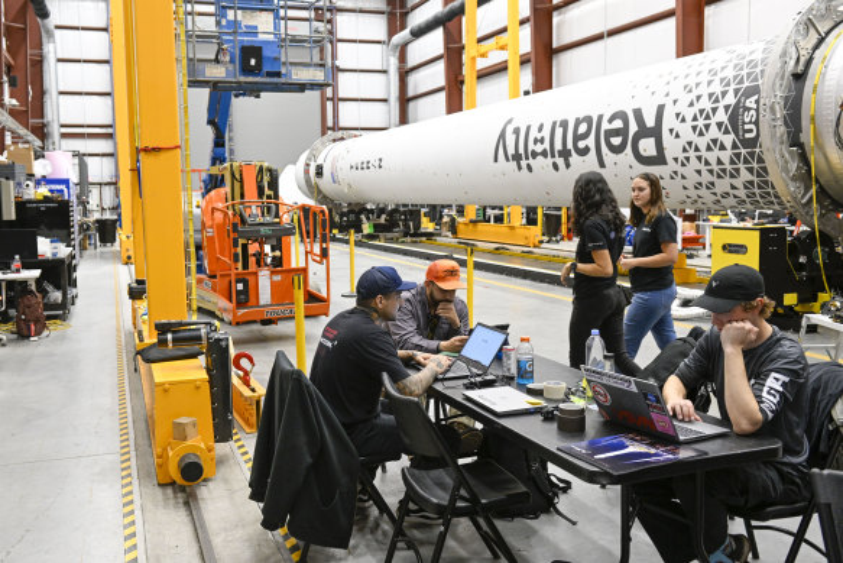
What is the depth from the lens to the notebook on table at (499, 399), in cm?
338.9
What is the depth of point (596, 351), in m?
4.066
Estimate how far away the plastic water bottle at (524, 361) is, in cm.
374.8
